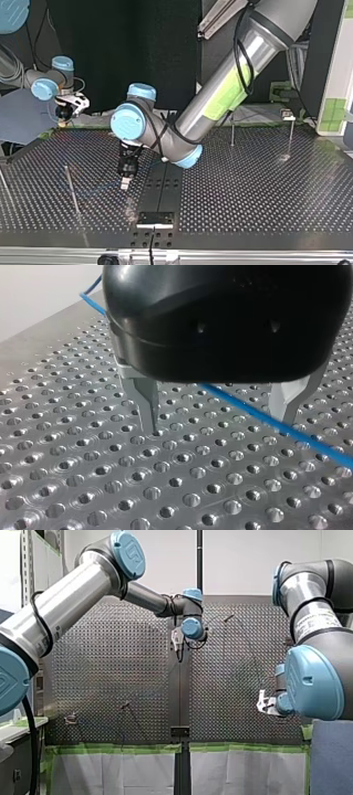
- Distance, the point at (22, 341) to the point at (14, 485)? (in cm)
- 20cm
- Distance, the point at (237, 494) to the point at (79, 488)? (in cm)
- 8cm
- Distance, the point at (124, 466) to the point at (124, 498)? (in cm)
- 2cm
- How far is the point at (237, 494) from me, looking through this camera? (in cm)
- 17cm
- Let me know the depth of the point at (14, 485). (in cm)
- 17cm
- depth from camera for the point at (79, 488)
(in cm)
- 17cm
